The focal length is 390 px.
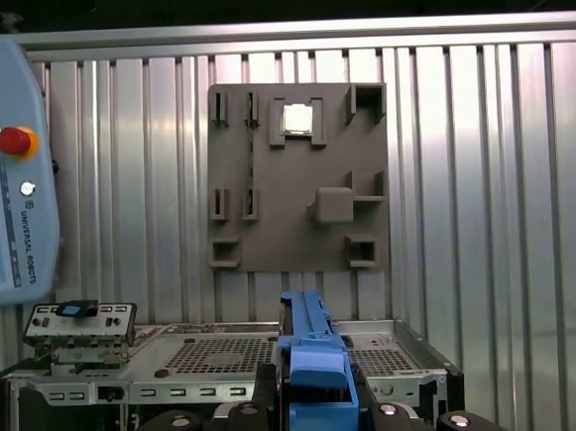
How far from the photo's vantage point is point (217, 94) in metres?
0.436

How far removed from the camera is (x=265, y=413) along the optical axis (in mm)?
106

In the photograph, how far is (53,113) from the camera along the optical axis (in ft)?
1.518

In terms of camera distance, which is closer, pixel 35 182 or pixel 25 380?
pixel 25 380

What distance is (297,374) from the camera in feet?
0.394

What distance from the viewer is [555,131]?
456 mm

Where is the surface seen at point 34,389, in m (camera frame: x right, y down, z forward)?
(-0.206, 0.141, 0.313)

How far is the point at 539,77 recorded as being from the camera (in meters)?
0.457

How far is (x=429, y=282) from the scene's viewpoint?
17.85 inches

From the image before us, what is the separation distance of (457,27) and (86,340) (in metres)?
0.514

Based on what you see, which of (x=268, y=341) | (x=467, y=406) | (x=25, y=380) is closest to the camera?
(x=25, y=380)

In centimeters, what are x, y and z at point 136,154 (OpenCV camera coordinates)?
(-17.8, -7.2, 45.9)

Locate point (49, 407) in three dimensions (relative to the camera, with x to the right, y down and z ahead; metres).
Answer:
(-0.211, 0.170, 0.340)

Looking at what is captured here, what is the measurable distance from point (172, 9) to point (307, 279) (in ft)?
3.862

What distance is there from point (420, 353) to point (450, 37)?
1.178 feet

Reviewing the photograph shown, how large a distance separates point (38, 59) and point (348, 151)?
1.267ft

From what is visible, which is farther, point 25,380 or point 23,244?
point 23,244

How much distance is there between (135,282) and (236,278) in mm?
118

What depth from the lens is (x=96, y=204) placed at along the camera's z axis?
0.458m

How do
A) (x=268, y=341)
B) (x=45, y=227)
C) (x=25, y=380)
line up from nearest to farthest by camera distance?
1. (x=25, y=380)
2. (x=268, y=341)
3. (x=45, y=227)

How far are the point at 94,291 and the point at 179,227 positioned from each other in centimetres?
12.6

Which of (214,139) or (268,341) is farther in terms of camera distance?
(214,139)

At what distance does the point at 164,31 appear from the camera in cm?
46.2
